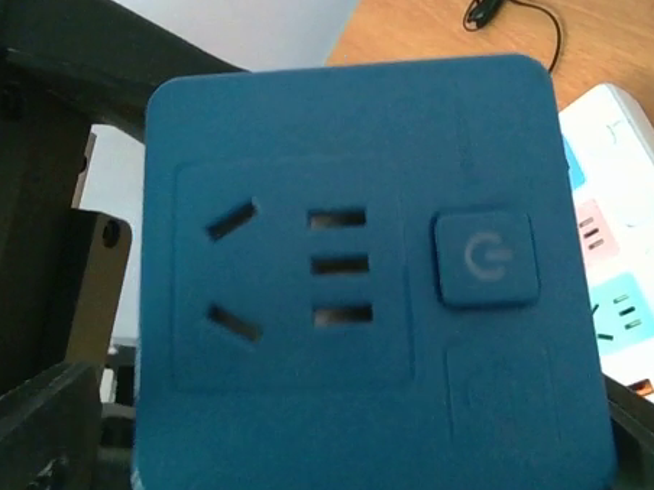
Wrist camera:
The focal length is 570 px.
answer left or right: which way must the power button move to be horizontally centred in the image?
Left.
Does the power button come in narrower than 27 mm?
Yes.
